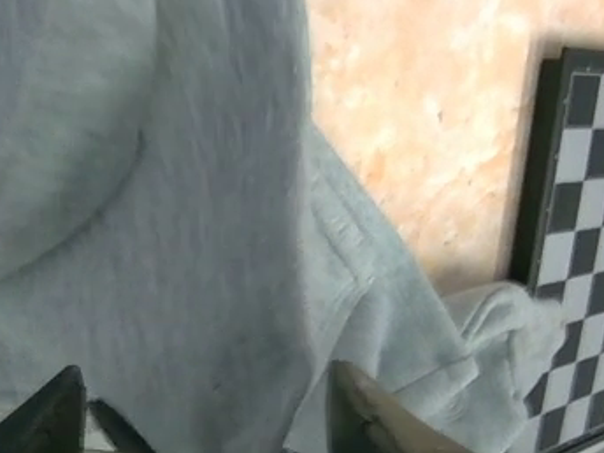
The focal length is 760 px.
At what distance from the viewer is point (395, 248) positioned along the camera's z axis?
442 mm

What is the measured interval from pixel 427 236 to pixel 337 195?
101mm

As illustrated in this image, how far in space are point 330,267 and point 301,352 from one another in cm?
25.8

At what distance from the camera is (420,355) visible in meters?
0.448

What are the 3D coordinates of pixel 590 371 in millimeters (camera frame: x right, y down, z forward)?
(228, 116, 626)

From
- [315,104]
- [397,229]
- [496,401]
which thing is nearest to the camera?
[315,104]

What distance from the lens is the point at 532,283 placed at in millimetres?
542

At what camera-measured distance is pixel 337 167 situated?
1.335 ft

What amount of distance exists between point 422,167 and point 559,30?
148 millimetres

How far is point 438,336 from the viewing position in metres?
0.452

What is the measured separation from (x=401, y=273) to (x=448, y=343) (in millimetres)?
51

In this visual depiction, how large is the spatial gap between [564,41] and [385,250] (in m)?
0.210

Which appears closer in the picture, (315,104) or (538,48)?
(315,104)

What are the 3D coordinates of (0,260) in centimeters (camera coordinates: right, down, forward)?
(-8.1, 0.9, 19.6)

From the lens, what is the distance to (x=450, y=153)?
1.582 ft

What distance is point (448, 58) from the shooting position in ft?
1.519

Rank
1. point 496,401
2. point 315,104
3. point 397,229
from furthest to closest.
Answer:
1. point 496,401
2. point 397,229
3. point 315,104

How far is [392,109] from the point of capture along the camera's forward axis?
1.446ft

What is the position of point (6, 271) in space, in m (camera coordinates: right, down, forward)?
(-0.080, 0.012, 0.197)

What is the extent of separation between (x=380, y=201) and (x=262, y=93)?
29.8cm

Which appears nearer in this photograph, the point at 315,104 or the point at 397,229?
the point at 315,104

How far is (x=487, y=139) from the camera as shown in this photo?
0.504m
